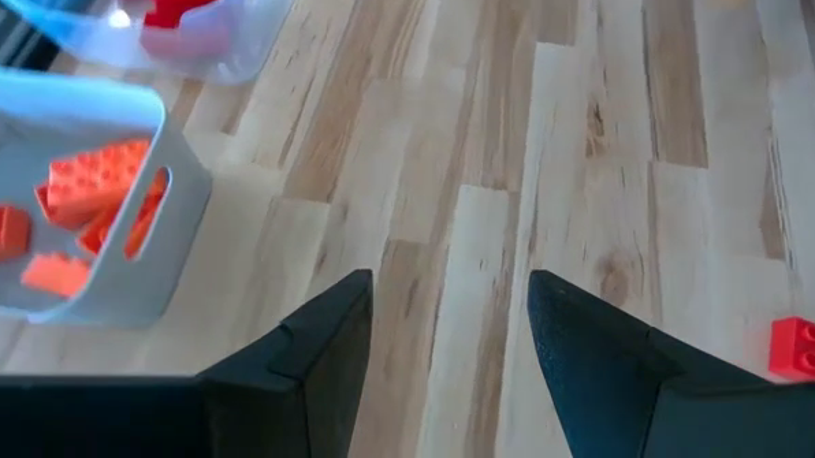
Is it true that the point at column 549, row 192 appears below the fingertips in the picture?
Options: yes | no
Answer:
no
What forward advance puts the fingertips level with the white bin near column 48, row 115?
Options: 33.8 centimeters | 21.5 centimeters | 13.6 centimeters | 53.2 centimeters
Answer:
21.5 centimeters
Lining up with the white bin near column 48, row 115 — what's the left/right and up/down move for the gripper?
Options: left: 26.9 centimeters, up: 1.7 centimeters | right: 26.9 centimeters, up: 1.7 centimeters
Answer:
left: 26.9 centimeters, up: 1.7 centimeters
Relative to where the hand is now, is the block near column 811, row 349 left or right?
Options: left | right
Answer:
right
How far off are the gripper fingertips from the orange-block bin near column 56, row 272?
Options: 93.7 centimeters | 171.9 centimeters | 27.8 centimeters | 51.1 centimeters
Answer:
27.8 centimeters
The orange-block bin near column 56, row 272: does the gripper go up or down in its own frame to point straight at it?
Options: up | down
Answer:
down
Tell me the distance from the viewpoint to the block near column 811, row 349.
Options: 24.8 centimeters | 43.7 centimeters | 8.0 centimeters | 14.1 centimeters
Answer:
24.8 centimeters
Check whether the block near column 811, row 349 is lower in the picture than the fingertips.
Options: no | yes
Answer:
yes
